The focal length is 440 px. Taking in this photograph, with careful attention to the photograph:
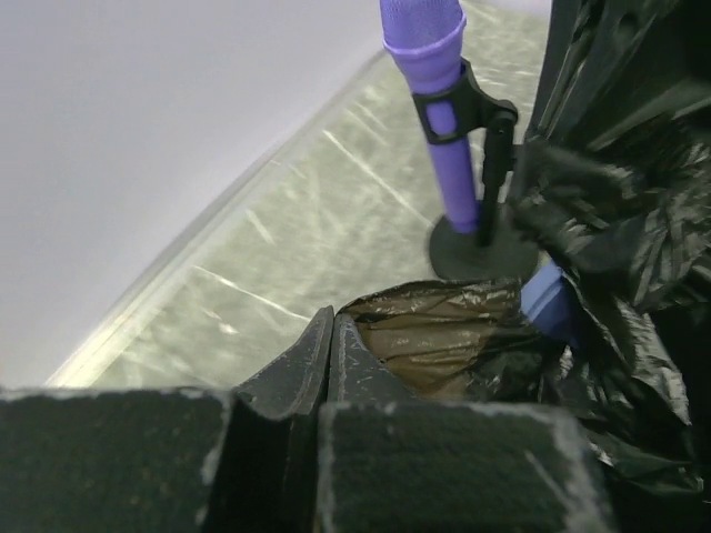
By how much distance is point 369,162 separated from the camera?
542 millimetres

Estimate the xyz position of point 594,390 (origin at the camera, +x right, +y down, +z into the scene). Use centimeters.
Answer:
(8.0, 4.0, 14.4)

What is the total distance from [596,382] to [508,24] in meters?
0.637

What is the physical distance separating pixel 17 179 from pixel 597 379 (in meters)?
0.435

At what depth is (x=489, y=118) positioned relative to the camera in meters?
0.302

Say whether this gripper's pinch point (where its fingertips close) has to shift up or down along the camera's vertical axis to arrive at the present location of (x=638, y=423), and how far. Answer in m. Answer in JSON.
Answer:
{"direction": "down", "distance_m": 0.032}

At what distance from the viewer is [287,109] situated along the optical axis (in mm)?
576

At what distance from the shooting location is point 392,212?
0.501 meters

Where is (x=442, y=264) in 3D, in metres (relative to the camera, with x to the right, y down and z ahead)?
(0.091, -0.005, 0.446)

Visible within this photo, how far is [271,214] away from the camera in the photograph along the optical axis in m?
0.529

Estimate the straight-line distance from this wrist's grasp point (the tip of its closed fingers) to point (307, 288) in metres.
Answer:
0.327

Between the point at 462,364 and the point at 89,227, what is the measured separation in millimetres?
427

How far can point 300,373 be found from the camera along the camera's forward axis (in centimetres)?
9.1

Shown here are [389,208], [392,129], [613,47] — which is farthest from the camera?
[392,129]

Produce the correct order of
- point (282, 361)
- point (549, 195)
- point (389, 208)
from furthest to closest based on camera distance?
point (389, 208), point (549, 195), point (282, 361)

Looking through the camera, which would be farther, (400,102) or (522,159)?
(400,102)

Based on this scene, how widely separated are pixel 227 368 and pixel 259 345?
0.128 ft

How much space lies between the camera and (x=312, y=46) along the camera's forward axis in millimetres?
543

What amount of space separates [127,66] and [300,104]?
0.248 meters

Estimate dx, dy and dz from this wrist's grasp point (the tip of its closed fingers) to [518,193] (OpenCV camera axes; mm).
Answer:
(68, -46, 14)

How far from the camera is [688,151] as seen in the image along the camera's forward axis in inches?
5.61

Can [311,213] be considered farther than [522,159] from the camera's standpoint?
Yes

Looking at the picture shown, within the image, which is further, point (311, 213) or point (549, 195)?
point (311, 213)

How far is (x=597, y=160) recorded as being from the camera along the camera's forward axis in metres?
0.149

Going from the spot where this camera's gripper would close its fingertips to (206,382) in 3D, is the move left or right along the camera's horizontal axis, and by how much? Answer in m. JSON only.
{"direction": "left", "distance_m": 0.144}

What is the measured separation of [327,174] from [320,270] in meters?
0.135

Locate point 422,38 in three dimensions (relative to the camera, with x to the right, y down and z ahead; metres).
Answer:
(0.039, -0.131, 0.245)
